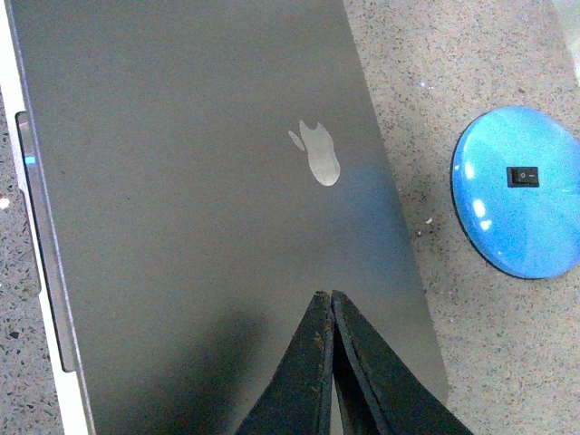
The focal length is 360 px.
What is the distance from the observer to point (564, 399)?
27.3 centimetres

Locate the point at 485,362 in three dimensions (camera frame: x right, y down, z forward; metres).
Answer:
(0.140, 0.102, 0.257)

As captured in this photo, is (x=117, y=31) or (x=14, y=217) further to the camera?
(x=14, y=217)

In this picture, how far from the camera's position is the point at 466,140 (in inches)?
10.86

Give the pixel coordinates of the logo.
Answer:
(317,154)

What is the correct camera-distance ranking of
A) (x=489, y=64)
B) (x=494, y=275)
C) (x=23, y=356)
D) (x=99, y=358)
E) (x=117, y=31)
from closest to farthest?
(x=99, y=358) < (x=117, y=31) < (x=23, y=356) < (x=494, y=275) < (x=489, y=64)

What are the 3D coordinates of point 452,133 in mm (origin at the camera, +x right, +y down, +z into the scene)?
(129, -70, 285)

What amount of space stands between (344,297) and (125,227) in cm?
5.9

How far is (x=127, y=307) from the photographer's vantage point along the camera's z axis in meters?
0.087

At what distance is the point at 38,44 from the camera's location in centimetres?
8.8

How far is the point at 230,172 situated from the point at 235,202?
0.41 inches

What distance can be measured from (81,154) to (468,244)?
264mm

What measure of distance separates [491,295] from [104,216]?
27.3 cm

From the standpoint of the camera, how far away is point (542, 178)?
10.74 inches

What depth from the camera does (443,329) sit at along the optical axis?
0.251 metres

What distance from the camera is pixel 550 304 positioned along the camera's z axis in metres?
0.286

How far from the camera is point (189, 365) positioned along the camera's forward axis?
0.305ft

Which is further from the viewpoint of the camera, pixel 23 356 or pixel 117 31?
pixel 23 356
